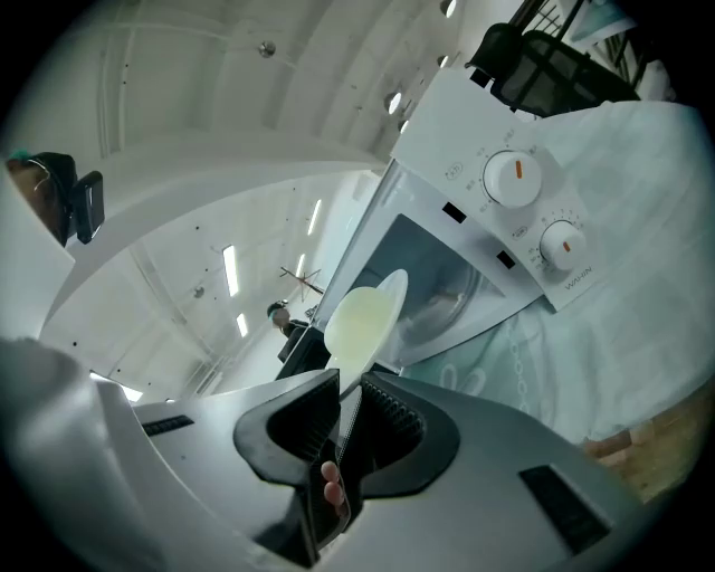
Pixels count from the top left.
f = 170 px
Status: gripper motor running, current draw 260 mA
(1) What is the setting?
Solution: It is a bright indoor space with a white ceiling and ceiling lights.
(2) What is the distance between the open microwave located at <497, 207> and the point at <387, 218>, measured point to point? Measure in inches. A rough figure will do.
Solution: 4
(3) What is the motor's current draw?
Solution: 260 mA
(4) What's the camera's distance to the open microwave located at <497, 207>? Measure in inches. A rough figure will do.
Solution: 4
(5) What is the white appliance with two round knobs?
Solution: It looks like a microwave.
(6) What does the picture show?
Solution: A gripper holds a white and pale yellow dish-like object near a white microwave on a pale teal cloth, with people in the background.
